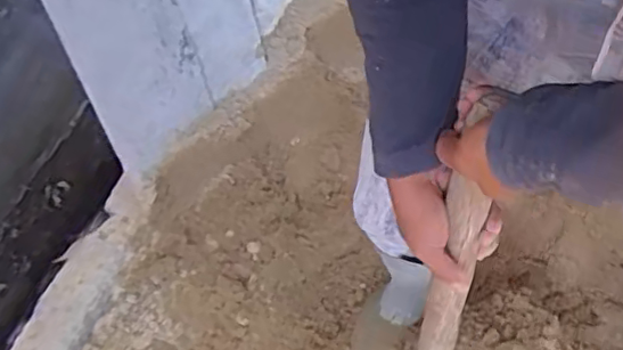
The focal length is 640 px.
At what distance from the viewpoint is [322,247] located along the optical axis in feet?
4.07

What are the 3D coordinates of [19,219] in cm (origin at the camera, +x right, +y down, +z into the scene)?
(-80.7, 11.5, 204.0)

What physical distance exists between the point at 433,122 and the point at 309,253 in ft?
2.42

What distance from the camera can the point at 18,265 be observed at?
2088mm

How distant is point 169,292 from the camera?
1218mm

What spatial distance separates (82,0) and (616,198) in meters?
0.91

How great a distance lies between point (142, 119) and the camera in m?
1.20

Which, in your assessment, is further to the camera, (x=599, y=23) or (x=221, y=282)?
(x=221, y=282)

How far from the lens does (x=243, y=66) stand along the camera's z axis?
4.254 feet

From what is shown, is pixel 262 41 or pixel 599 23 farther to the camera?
pixel 262 41

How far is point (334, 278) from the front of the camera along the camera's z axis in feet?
4.09

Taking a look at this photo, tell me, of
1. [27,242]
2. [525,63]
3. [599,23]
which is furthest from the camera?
[27,242]

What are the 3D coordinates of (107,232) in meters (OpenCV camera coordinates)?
(-0.355, 0.097, 1.263)

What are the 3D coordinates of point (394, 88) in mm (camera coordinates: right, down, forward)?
(69, -71, 514)

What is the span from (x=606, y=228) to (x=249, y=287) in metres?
0.66

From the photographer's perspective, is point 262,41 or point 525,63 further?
point 262,41

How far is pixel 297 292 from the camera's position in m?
1.21

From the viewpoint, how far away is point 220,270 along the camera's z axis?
1.24m

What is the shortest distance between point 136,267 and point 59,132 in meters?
1.01

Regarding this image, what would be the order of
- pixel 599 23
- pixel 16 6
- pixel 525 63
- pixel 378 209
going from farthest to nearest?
pixel 16 6 → pixel 378 209 → pixel 525 63 → pixel 599 23

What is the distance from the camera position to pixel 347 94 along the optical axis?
1365 mm

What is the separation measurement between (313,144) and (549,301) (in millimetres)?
562

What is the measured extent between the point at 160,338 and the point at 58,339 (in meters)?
0.15
